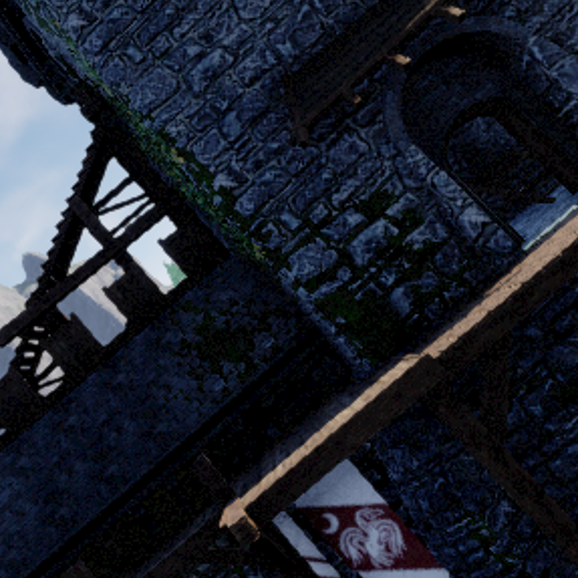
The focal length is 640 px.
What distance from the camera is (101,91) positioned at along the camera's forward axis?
15797 mm

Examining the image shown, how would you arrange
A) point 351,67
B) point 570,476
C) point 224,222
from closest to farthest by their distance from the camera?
point 570,476, point 351,67, point 224,222

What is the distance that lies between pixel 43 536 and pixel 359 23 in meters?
13.0

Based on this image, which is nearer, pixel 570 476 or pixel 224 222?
pixel 570 476

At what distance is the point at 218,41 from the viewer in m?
13.9

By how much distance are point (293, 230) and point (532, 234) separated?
192 inches

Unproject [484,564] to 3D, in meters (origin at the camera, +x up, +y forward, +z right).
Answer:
(-4.74, 11.65, 3.19)

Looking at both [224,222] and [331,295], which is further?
[224,222]

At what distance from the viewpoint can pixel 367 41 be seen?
44.8 ft

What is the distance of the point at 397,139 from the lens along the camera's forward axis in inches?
541

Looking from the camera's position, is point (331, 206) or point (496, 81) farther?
point (496, 81)

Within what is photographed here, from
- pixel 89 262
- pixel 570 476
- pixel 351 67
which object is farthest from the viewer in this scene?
pixel 89 262

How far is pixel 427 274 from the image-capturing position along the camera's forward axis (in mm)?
13498

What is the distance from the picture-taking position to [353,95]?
42.9 ft

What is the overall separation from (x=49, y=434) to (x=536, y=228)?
38.0 ft

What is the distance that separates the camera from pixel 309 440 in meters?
11.3

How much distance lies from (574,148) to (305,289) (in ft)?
20.2

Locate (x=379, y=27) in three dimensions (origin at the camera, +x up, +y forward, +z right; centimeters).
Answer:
(513, 1376, 161)

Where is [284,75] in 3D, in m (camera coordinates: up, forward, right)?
(4.36, 13.84, -0.22)

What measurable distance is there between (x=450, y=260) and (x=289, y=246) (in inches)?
122

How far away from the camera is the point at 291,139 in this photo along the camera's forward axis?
13.5 metres

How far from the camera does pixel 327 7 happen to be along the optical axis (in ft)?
46.4

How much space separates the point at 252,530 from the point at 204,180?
742 centimetres
